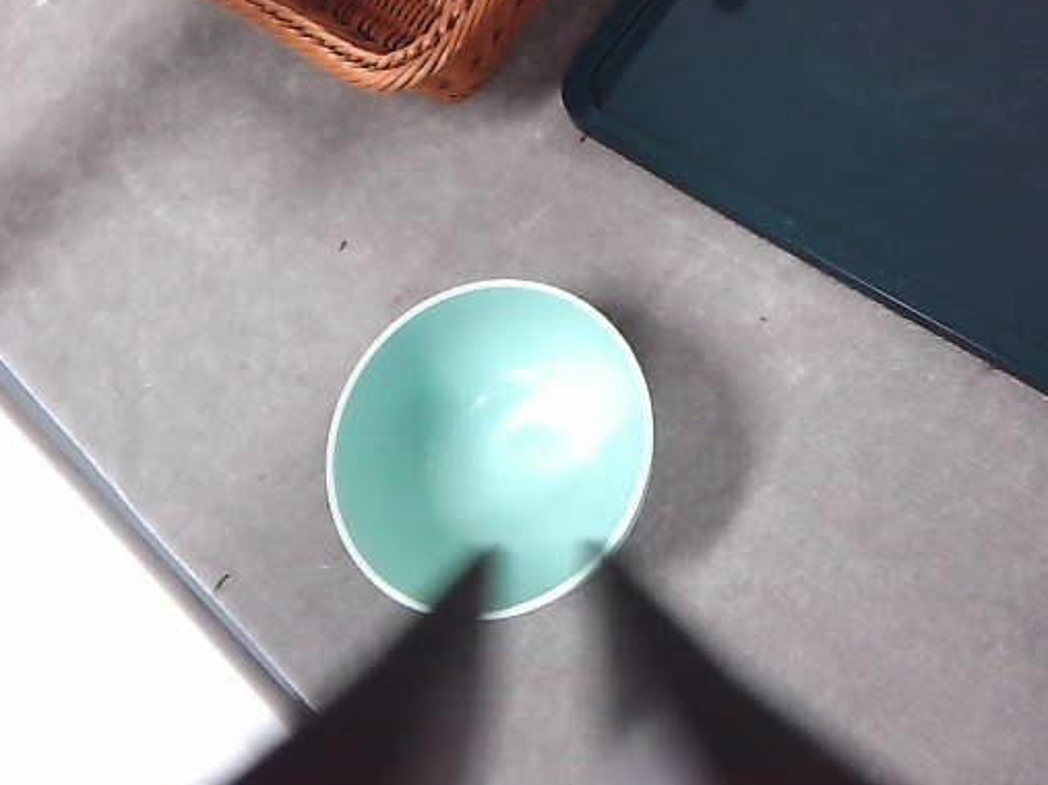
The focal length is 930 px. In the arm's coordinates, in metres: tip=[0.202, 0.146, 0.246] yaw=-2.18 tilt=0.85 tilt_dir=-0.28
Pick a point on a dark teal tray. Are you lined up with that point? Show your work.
Dark teal tray: pixel (920, 85)
Going straight down, the gripper lands at: (767, 695)
Gap right in the image ≈ 0.080 m
Gap up in the image ≈ 0.222 m
Image right, in the arm's axes = (cos(yaw), sin(yaw)) = (cos(-2.18), sin(-2.18)) = (-0.572, -0.820)
Image up, in the arm's axes = (-sin(yaw), cos(yaw)) = (0.820, -0.572)
Move = gap right × image right + gap up × image up = 0.080 × (-0.572, -0.820) + 0.222 × (0.820, -0.572) = (0.136, -0.193) m
Goal = tip + move = (0.202, 0.146) + (0.136, -0.193) = (0.338, -0.047) m
Distance to move = √(0.136² + (-0.193)²) = 0.236 m
Lined up (within 0.02 m)? 0.236 ≥ 0.02, so no
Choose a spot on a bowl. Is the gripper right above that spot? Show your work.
Bowl: pixel (492, 424)
Going straight down, the gripper lands at: (767, 695)
Gap right in the image ≈ -0.098 m
Gap up in the image ≈ 0.104 m
Image right, in the arm's axes = (cos(yaw), sin(yaw)) = (cos(-2.18), sin(-2.18)) = (-0.572, -0.820)
Image up, in the arm's axes = (-sin(yaw), cos(yaw)) = (0.820, -0.572)
Move = gap right × image right + gap up × image up = -0.098 × (-0.572, -0.820) + 0.104 × (0.820, -0.572) = (0.141, 0.021) m
Goal = tip + move = (0.202, 0.146) + (0.141, 0.021) = (0.343, 0.167) m
Distance to move = √(0.141² + 0.021²) = 0.143 m
Lined up (within 0.02 m)? 0.143 ≥ 0.02, so no
